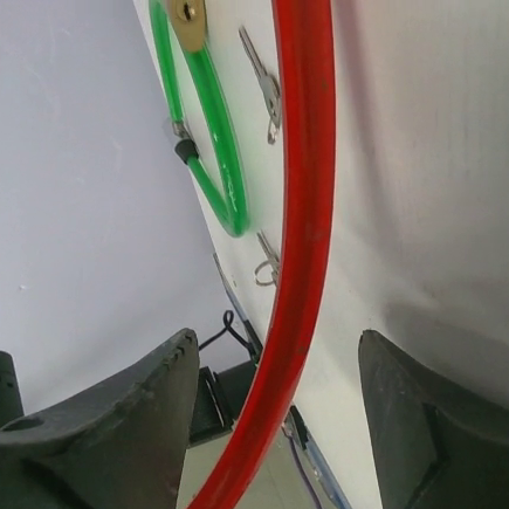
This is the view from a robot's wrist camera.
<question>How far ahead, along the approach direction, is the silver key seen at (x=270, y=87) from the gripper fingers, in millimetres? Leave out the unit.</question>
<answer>80</answer>
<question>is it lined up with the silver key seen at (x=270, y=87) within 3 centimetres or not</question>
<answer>no</answer>
